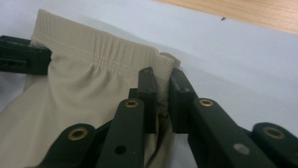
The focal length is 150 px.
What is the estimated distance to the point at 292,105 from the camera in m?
0.089

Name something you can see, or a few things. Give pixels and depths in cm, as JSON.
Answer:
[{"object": "cloth", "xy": [77, 93], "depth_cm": 11.6}, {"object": "waistband", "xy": [162, 84], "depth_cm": 9.6}]

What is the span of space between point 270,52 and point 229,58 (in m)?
0.026

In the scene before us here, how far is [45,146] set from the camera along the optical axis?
10.6 centimetres

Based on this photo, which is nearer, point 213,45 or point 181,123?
point 181,123

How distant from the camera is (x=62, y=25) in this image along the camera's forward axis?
5.17 inches

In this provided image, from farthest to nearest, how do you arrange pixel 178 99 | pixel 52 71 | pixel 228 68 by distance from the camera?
pixel 52 71 → pixel 228 68 → pixel 178 99

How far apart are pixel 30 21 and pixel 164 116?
21.4 centimetres

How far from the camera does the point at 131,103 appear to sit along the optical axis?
0.240ft

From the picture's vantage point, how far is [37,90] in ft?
0.456

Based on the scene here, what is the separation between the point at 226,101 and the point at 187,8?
10.3 cm

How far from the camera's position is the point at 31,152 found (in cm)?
10.5

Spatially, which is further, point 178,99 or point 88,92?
point 88,92

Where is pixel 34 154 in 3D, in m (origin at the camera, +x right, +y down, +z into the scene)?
(-0.079, 0.049, 0.105)

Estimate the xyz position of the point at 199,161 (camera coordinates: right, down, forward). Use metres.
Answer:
(0.022, 0.033, 0.065)

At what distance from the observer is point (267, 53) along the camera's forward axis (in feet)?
0.341

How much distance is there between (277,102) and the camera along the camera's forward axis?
92 millimetres

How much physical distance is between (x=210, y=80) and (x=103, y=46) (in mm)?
85
